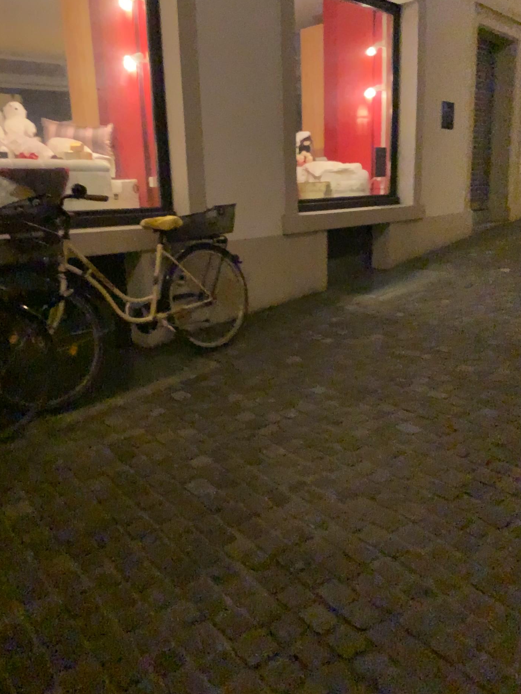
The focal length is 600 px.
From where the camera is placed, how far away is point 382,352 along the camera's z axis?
3.78 meters

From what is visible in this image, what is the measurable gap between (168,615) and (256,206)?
344 centimetres

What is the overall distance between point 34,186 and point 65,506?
1882 millimetres

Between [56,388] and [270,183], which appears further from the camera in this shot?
[270,183]

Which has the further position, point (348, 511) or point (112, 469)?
point (112, 469)

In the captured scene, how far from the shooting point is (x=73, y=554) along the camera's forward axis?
2091 mm

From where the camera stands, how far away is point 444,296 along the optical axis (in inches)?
194

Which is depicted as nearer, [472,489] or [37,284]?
[472,489]

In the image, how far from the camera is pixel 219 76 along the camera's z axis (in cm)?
418

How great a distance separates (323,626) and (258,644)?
0.63 ft

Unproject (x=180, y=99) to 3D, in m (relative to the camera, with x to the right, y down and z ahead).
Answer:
(-0.54, -1.66, 4.00)

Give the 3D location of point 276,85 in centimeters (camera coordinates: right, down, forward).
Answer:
(12, -200, 458)

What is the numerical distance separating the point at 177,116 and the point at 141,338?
1.51 metres

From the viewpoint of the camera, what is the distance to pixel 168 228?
3.91 m

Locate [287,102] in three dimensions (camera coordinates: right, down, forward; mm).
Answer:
(208, -1921, 4693)

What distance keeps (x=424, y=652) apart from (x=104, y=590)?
0.98 m

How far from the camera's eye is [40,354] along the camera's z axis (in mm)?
3603

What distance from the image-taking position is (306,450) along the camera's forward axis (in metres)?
2.69

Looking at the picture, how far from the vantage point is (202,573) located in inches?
77.8

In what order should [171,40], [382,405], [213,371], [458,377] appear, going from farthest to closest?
[171,40], [213,371], [458,377], [382,405]

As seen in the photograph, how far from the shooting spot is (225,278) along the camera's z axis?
14.6 ft

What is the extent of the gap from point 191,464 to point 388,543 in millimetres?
935

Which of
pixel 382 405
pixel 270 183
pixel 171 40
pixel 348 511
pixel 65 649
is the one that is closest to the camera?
pixel 65 649
